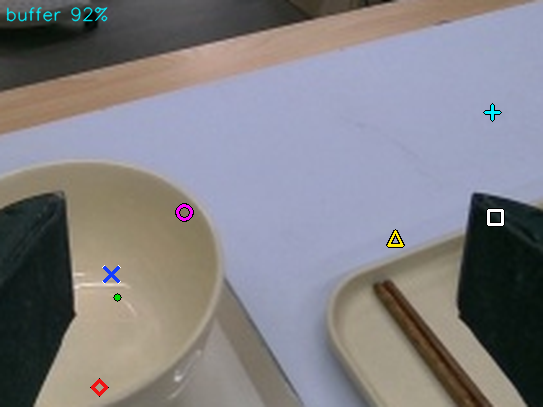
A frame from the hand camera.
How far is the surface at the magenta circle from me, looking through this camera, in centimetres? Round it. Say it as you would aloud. twenty-two centimetres
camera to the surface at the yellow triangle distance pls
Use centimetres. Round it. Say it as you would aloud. thirty-one centimetres
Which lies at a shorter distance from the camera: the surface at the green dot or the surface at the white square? the surface at the white square
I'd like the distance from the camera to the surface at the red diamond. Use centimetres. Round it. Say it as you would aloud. twenty-two centimetres
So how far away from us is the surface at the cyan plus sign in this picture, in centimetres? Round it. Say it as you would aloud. forty centimetres
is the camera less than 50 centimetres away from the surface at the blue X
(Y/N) Y
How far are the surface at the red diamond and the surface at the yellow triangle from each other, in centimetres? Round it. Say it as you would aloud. seventeen centimetres
